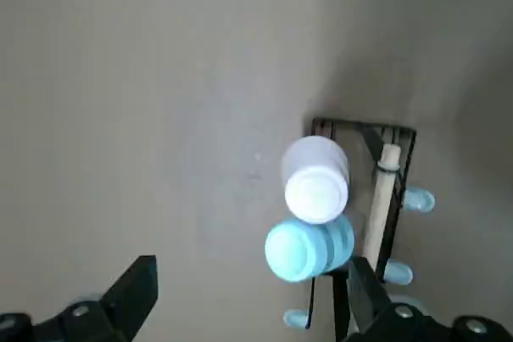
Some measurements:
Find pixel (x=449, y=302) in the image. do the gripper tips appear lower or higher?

higher

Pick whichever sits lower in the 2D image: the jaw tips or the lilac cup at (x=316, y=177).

the jaw tips

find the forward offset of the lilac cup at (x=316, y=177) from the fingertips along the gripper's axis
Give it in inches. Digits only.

5.1

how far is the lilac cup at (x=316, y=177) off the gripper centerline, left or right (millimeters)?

44 to the right

